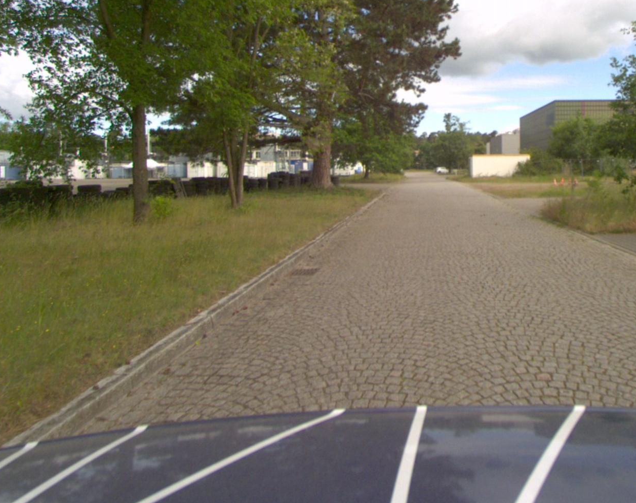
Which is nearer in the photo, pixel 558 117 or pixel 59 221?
pixel 59 221

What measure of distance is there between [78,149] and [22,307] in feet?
23.6

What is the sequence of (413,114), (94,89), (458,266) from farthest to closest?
1. (413,114)
2. (94,89)
3. (458,266)

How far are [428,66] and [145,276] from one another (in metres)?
22.1

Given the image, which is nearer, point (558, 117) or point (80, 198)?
point (80, 198)

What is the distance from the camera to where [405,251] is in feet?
30.7

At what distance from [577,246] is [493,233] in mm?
2303

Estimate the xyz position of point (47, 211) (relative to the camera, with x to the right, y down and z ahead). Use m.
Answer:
(-6.39, -1.12, 13.32)

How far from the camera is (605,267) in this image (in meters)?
7.32

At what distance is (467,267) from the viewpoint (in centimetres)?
776

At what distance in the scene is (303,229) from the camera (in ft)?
38.2

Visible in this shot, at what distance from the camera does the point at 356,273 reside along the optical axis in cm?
797

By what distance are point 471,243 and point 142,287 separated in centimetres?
692

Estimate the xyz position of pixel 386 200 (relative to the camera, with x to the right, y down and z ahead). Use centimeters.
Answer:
(359, -249, 2330)

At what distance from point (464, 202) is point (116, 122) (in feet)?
46.5

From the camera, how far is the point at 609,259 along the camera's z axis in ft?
26.5

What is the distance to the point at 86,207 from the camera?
1574cm

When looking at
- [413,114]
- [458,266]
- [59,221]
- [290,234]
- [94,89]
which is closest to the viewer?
[458,266]

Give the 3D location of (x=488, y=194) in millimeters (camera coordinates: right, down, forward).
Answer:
(9943, -3139, 25480)

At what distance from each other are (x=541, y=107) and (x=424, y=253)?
6619 cm

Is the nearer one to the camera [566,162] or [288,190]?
[288,190]

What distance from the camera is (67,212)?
1239 centimetres

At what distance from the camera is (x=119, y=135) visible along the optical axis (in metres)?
11.4
